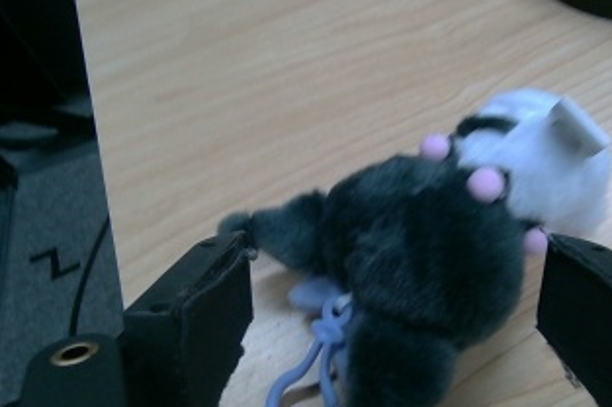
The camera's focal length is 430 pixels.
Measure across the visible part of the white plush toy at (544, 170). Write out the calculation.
Actual span ≈ 5.9 cm
Endpoints: (479, 111), (600, 220)
Span in pixels = √((600 - 479)² + (220 - 111)²) = 163 px
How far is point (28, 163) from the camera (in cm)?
107.8
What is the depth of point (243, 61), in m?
0.261
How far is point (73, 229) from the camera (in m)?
0.943
